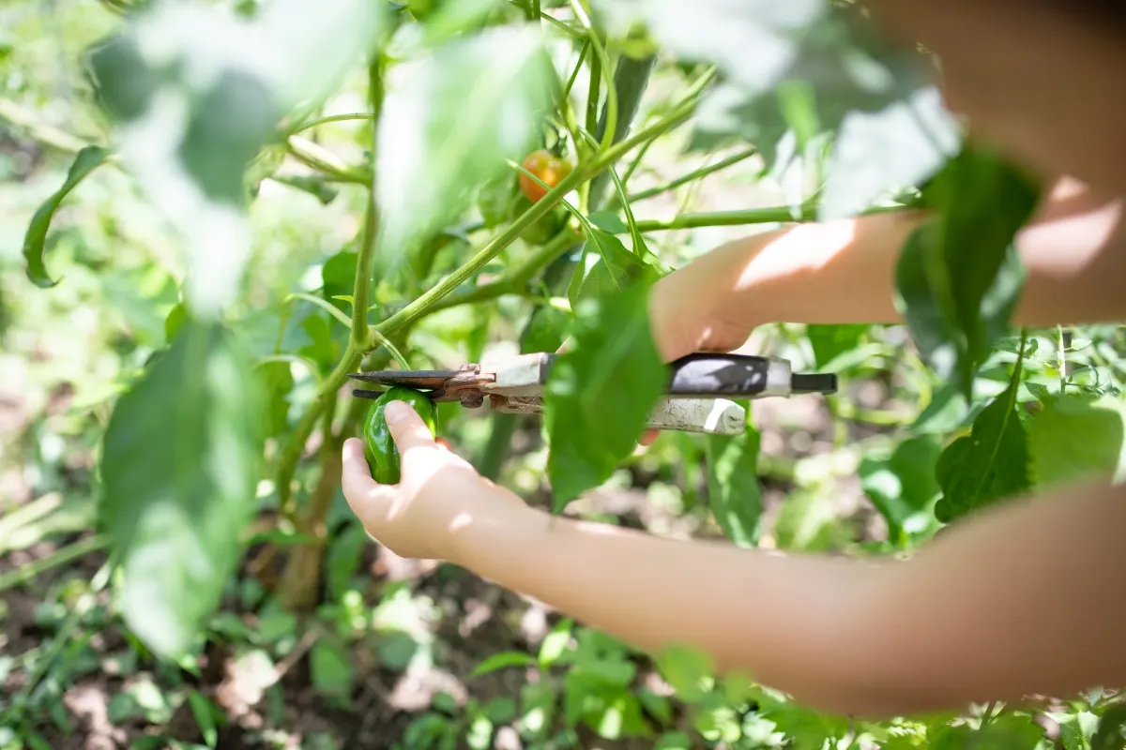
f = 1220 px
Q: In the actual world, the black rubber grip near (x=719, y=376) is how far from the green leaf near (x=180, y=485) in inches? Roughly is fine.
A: 8 in.
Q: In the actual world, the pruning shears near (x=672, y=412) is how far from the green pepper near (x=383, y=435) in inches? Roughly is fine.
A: 5 in.
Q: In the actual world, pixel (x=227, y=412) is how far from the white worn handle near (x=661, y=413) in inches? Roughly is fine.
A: 8 in.
